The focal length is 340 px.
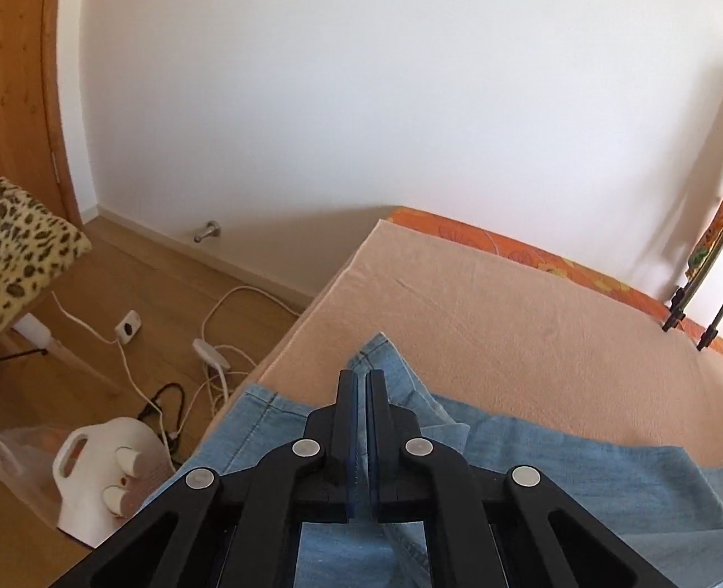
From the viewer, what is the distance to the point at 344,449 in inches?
2.99

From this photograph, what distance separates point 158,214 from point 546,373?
102.4cm

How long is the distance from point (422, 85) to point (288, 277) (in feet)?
1.739

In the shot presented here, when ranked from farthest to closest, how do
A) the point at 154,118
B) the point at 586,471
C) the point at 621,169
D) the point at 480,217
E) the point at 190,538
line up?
the point at 154,118, the point at 480,217, the point at 621,169, the point at 586,471, the point at 190,538

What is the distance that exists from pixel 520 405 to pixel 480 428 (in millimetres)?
63

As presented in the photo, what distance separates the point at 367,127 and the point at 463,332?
1.209 feet

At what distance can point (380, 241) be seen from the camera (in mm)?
477

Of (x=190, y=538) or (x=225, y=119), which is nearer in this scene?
(x=190, y=538)

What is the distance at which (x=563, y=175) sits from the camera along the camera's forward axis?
0.440 m

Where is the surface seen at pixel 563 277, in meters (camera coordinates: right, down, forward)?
(0.315, -0.025, 0.472)

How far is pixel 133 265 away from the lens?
0.850m

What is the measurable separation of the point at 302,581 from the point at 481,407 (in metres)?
0.211

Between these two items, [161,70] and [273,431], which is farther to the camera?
[161,70]

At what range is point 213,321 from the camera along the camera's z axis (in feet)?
2.464

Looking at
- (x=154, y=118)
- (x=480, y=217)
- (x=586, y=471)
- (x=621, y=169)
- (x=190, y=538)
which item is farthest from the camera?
(x=154, y=118)

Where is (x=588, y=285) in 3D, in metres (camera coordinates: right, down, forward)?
(0.373, -0.014, 0.478)

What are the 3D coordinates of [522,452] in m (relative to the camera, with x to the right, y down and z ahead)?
(0.135, 0.133, 0.245)

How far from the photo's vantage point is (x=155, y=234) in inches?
36.74

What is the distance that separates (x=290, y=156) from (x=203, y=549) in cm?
65.3

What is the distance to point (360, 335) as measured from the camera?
0.338 meters

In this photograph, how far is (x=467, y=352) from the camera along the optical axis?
0.345 metres

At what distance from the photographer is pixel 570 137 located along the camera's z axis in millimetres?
399

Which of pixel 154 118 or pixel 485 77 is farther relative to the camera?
pixel 154 118
